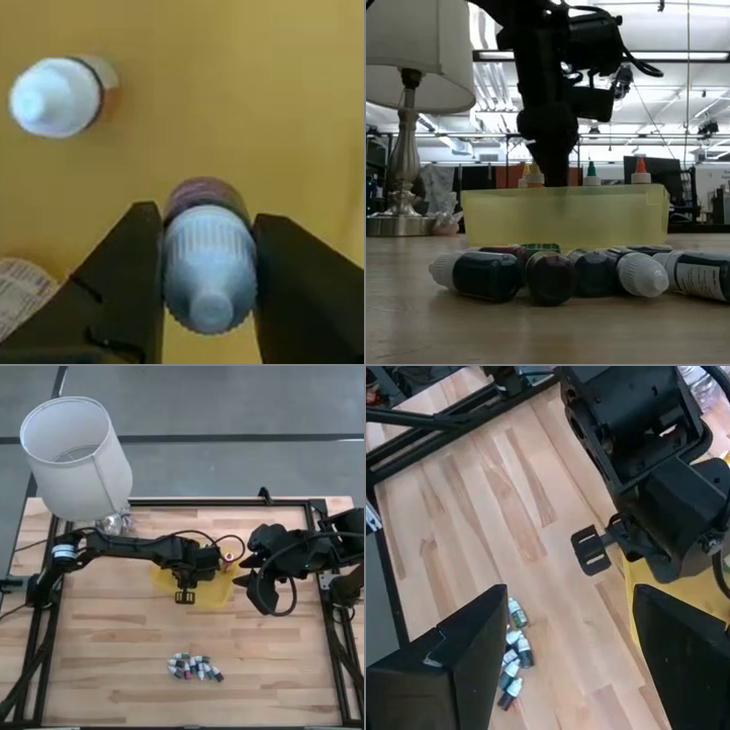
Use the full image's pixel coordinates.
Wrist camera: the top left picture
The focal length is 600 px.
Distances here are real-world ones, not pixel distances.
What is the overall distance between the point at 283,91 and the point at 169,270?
3.29 inches

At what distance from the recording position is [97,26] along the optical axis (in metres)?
0.161

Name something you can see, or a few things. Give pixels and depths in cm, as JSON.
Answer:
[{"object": "small vial", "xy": [207, 262], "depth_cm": 9.0}]

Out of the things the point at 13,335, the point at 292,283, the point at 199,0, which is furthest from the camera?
the point at 199,0

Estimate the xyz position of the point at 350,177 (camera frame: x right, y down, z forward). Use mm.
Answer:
(45, -2, 165)

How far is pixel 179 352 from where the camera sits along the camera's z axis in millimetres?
182

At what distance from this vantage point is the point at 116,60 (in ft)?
0.535

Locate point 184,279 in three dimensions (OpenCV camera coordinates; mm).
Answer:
(0, 14, 90)

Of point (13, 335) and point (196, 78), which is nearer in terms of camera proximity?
point (13, 335)

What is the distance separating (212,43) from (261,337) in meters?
0.084

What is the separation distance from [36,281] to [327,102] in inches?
3.66

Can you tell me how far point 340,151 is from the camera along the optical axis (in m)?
0.164

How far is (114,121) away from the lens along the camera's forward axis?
0.549ft

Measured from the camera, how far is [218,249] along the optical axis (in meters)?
0.092

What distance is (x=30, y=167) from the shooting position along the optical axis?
0.566 feet

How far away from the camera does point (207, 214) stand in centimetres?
10.0

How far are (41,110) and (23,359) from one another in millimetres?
90

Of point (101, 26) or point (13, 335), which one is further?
point (101, 26)
